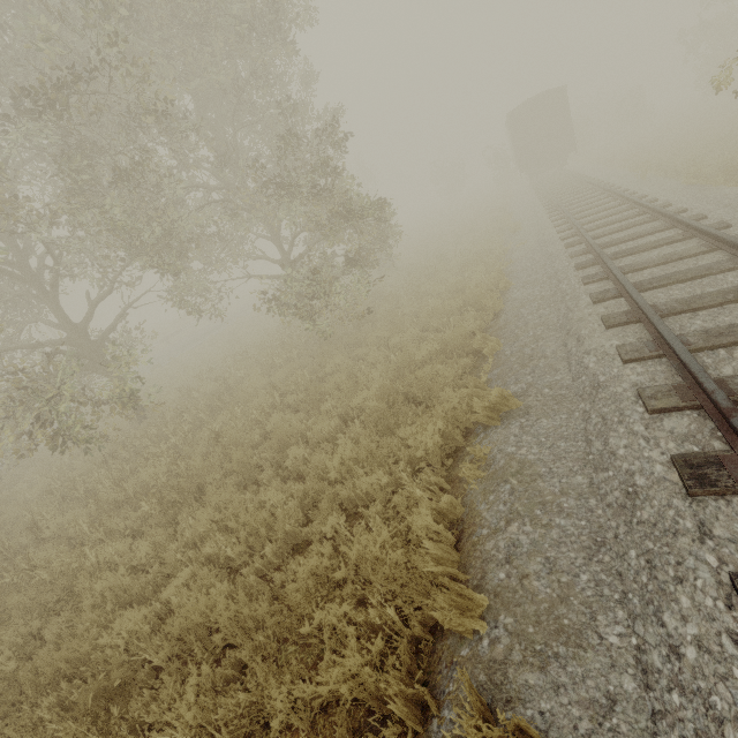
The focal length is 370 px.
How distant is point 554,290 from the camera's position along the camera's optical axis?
7668 millimetres

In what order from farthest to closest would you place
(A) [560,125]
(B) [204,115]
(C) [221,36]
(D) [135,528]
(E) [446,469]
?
(A) [560,125] > (B) [204,115] > (C) [221,36] > (D) [135,528] > (E) [446,469]

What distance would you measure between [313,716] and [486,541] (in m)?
2.01

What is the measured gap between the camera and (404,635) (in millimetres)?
3182

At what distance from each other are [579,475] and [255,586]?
12.5ft

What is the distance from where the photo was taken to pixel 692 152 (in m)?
14.2

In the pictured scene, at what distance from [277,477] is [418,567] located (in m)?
3.74

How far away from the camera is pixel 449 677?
105 inches

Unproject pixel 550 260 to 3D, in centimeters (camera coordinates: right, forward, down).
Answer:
(463, 941, -278)

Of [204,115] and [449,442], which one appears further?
[204,115]

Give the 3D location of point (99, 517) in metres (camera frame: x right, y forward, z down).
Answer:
(-5.21, 7.14, 2.87)

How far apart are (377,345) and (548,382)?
4.85 m

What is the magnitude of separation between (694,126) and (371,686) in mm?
32948

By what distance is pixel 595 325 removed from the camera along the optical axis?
5488 mm

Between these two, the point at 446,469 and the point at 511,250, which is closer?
the point at 446,469

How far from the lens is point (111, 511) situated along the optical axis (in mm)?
7363

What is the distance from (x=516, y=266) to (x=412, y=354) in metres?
4.86

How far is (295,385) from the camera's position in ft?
28.6

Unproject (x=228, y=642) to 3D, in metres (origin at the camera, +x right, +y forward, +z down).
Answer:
(-1.40, 3.69, 2.74)

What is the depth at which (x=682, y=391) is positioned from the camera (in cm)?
359

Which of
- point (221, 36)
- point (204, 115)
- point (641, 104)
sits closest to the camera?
point (221, 36)

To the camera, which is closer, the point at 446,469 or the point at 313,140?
the point at 446,469

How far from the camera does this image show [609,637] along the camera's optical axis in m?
2.32
